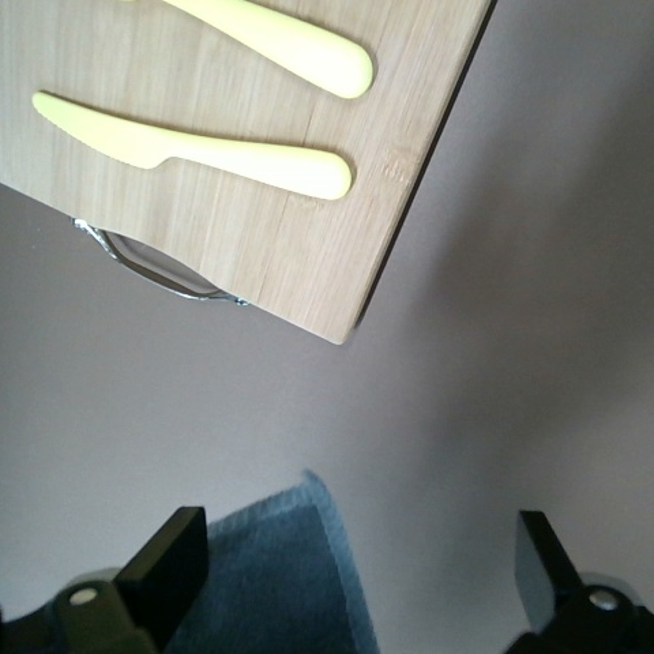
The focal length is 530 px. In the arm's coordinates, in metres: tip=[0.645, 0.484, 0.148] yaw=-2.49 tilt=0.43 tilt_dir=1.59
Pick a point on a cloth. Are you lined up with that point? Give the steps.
Cloth: pixel (281, 592)
Going straight down, the gripper lands at: (366, 521)
Offset right in the picture ~ -0.016 m
Offset up in the picture ~ -0.005 m
Picture right, in the arm's axes = (cos(yaw), sin(yaw)) = (cos(-2.49), sin(-2.49)) = (-0.795, -0.606)
Picture up, in the arm's axes = (-sin(yaw), cos(yaw)) = (0.606, -0.795)
Move = offset right * picture right + offset up * picture up = -0.016 * (-0.795, -0.606) + (-0.005) * (0.606, -0.795) = (0.010, 0.014) m
New position = tip + move = (0.645, 0.484) + (0.010, 0.014) = (0.655, 0.498) m
Length of the move = sqrt(0.010**2 + 0.014**2) = 0.017 m
Lined up (within 0.02 m)? 0.017 < 0.02, so yes
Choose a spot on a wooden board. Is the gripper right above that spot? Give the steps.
Wooden board: pixel (296, 255)
Going straight down, the gripper lands at: (366, 521)
Offset right in the picture ~ -0.078 m
Offset up in the picture ~ 0.039 m
Picture right, in the arm's axes = (cos(yaw), sin(yaw)) = (cos(-2.49), sin(-2.49)) = (-0.795, -0.606)
Picture up, in the arm's axes = (-sin(yaw), cos(yaw)) = (0.606, -0.795)
Move = offset right * picture right + offset up * picture up = -0.078 * (-0.795, -0.606) + 0.039 * (0.606, -0.795) = (0.086, 0.016) m
New position = tip + move = (0.645, 0.484) + (0.086, 0.016) = (0.731, 0.500) m
Length of the move = sqrt(0.086**2 + 0.016**2) = 0.087 m
Lined up (within 0.02 m)? 0.087 >= 0.02, so no
